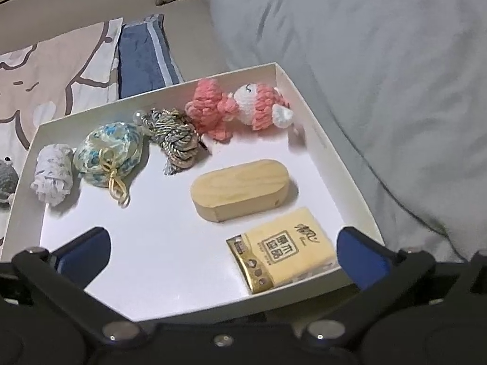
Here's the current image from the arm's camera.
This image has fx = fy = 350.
Wider than 1 in? I mean the oval wooden box. (Y/N)

Y

Of the two, the white tray and the folded blue cloth, which one is farther back?

folded blue cloth

If I'm looking through this camera, how far away is the yellow packet? (in inches) Just the number.

10.2

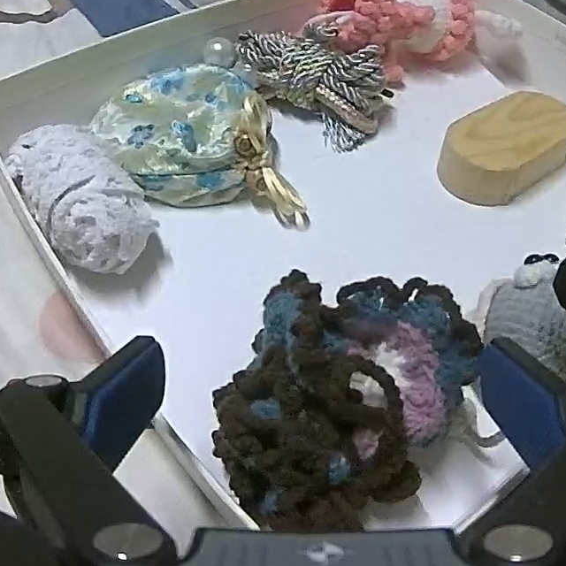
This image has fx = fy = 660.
Wider than 1 in? I mean the wooden oval block. (Y/N)

Y

Of the two, the white knitted roll and the wooden oval block, which one is farther back?

wooden oval block

If I'm looking through this camera, how far away is the pink crochet toy? (in inches) Just the number.

14.3

